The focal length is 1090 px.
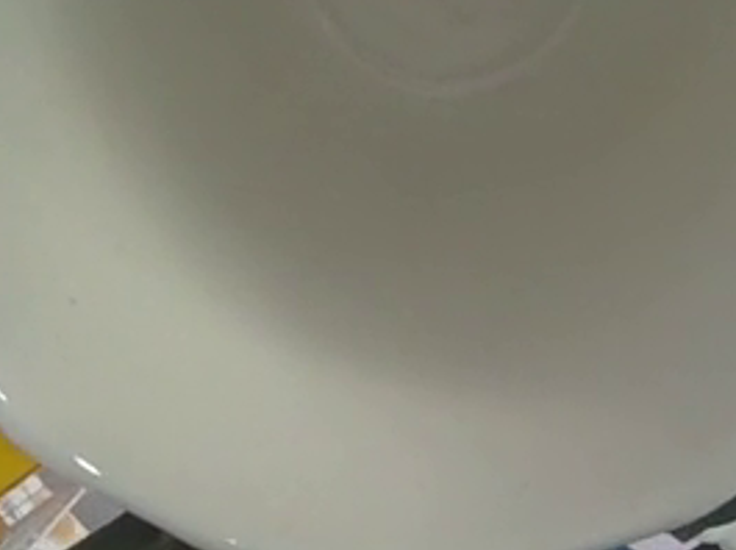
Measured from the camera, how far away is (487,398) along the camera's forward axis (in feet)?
0.316

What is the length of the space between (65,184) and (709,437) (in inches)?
2.28

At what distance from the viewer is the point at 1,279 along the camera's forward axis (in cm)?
9.0

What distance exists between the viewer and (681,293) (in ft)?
0.299

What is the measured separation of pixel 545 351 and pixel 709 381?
0.015m

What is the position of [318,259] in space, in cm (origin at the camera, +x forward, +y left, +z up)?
(10.3, 0.5, 0.1)

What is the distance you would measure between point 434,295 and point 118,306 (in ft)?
0.094

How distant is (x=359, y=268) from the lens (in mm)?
103

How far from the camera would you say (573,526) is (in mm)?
87

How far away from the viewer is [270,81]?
0.331 ft

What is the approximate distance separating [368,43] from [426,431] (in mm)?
36

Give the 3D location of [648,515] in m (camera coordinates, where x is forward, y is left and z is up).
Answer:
(0.085, -0.022, -0.019)

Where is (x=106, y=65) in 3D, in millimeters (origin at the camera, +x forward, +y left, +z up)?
(96, 23, 18)

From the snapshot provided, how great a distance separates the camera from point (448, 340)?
0.100 m

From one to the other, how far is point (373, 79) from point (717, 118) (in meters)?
0.031

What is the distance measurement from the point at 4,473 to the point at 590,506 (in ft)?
1.941

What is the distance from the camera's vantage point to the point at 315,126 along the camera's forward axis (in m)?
0.103

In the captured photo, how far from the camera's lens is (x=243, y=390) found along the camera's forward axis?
0.096 meters
